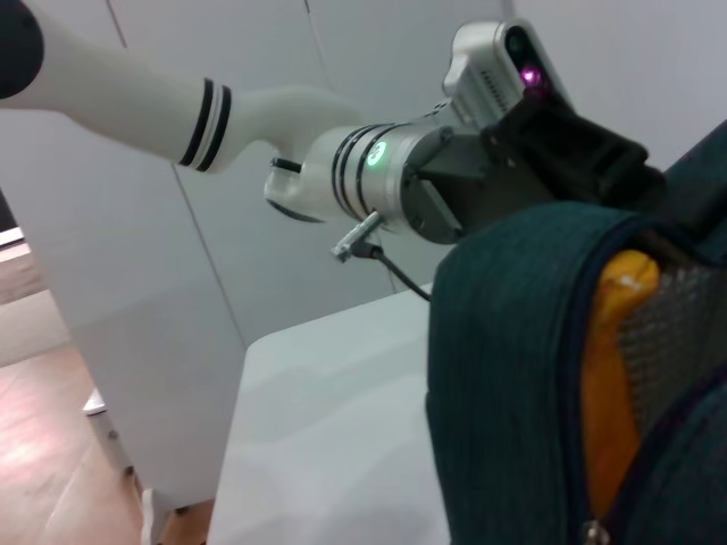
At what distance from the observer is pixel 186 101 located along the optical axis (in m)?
0.426

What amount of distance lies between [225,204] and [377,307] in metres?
0.892

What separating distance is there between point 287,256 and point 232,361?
30.1 cm

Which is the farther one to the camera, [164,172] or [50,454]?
[50,454]

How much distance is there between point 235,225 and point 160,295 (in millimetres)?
250

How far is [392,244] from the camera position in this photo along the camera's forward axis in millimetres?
1506

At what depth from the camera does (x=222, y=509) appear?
1.420 ft

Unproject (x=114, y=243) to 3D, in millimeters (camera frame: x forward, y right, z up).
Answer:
(1548, -574, 71)

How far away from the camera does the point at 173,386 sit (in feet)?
5.453

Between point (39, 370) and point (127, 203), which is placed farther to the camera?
point (39, 370)

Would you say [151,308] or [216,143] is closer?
[216,143]

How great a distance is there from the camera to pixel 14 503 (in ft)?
6.717

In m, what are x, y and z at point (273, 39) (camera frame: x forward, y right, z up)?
(1.392, -0.197, 0.476)

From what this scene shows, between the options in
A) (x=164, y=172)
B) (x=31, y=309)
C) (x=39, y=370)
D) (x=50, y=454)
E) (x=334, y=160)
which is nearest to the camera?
(x=334, y=160)

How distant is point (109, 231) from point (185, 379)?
1.287 ft

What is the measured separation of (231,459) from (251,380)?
0.414ft

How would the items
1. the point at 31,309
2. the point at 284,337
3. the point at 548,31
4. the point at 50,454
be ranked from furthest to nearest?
1. the point at 31,309
2. the point at 50,454
3. the point at 548,31
4. the point at 284,337

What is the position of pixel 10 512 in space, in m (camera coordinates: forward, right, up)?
(2.002, -1.040, -0.687)

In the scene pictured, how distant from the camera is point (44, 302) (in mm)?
4181

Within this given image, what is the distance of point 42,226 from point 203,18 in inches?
23.08

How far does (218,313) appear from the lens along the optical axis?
5.224 ft

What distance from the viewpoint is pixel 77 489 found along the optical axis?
6.619ft

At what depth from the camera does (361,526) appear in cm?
38.1
